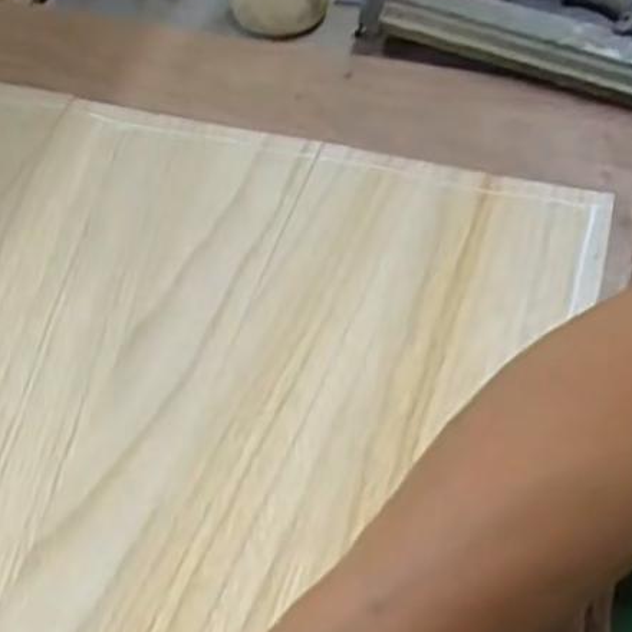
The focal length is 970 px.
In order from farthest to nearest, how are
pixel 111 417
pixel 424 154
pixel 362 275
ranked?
1. pixel 424 154
2. pixel 362 275
3. pixel 111 417

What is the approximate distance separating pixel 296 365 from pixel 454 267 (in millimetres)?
95

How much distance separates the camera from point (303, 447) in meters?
0.407

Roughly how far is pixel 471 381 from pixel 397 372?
34mm

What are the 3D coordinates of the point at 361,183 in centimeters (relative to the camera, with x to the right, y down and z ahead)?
(2.3, -7.0, 50.8)

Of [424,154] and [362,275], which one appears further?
[424,154]

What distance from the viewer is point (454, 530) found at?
28.8 cm

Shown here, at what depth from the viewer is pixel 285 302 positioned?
462 mm

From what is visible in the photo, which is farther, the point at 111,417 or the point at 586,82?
the point at 586,82

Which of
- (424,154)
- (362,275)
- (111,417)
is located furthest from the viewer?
(424,154)

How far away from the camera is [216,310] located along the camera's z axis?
0.460 meters

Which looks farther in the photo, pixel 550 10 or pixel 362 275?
pixel 550 10

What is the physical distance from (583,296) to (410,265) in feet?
0.265

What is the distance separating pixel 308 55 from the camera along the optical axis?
1.985ft

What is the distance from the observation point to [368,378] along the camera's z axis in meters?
0.431

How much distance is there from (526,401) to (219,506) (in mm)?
141

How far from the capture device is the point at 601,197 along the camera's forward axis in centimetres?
50.3

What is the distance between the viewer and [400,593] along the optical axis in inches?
10.91

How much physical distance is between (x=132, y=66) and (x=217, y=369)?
0.793 feet

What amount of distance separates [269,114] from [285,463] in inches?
9.18

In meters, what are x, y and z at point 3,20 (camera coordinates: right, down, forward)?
(-0.211, -0.199, 0.629)

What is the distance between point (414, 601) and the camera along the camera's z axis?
0.278 metres

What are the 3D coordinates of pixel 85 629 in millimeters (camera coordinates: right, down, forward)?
(-86, 116, 355)
